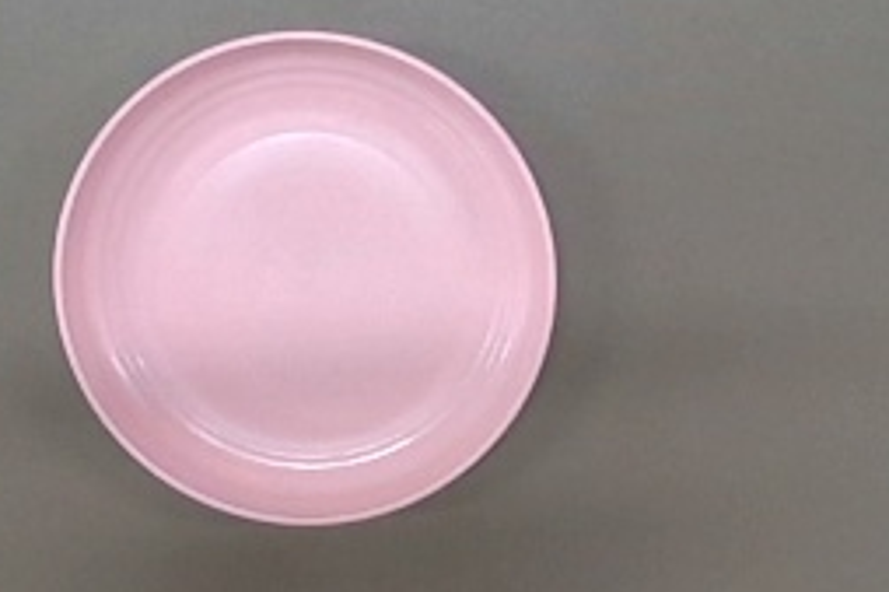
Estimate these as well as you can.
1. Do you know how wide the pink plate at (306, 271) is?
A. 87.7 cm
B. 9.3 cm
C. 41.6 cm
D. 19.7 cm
D
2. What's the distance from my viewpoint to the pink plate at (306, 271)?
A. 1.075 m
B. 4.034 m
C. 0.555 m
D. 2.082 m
C
